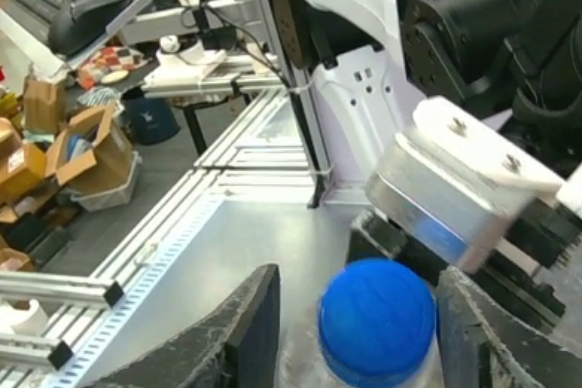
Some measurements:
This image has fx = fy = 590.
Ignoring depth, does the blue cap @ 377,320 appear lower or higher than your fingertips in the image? lower
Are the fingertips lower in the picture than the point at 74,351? no
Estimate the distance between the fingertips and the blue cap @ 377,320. 1.4cm
